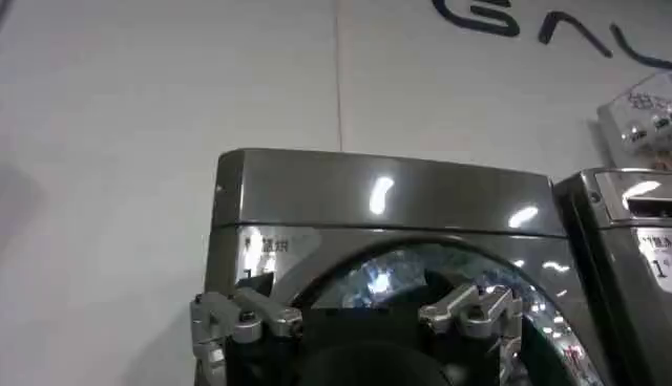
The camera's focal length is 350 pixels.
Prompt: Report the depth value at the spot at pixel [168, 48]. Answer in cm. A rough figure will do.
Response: About 154 cm from the camera.

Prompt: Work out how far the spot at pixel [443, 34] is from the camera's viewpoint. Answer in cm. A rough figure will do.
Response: Roughly 215 cm from the viewpoint.

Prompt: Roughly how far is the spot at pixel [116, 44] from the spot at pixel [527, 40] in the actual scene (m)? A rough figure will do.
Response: About 2.48 m.

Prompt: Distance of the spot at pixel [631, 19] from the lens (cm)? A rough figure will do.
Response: Looks like 290 cm.

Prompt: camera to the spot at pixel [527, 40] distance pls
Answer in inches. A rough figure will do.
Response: It's about 94 in away.

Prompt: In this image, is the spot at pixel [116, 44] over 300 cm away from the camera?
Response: nope

